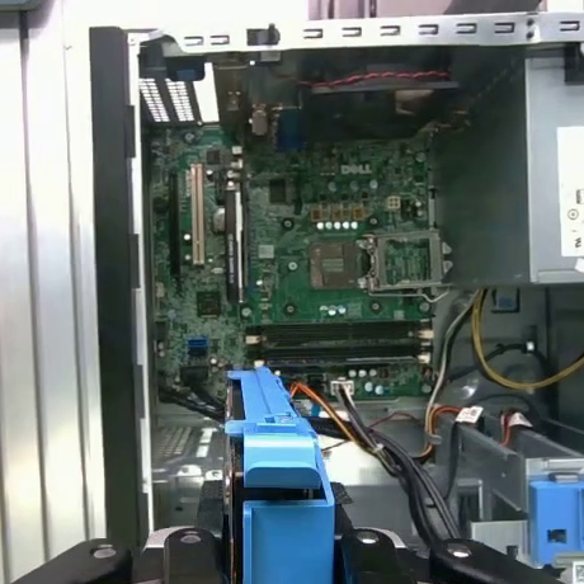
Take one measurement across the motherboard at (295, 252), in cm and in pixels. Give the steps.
Real size ≈ 20.2 cm
Endpoints: (293, 380), (297, 150)
Size in pixels = √((297 − 293)² + (380 − 150)²) = 230 px
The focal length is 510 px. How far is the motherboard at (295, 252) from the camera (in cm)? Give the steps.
Distance from the camera = focal length × real size / size in pixels = 510 × 20.2 / 230 = 44.8 cm
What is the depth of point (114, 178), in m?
0.287
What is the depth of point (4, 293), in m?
0.466
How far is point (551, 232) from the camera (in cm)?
30.1
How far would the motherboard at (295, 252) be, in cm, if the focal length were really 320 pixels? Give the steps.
Distance from the camera = focal length × real size / size in pixels = 320 × 20.2 / 230 = 28.1 cm
